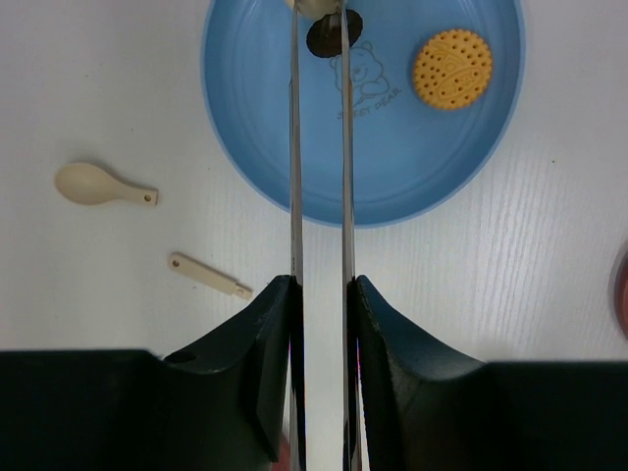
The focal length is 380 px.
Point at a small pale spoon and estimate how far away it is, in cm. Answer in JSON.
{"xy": [83, 183], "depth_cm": 29.4}
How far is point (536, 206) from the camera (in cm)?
27.0
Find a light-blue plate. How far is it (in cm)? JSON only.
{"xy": [417, 152], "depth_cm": 26.4}
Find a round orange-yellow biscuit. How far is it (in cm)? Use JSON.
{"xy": [452, 73], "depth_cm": 23.9}
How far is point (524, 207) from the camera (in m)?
0.27
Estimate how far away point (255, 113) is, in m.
0.27
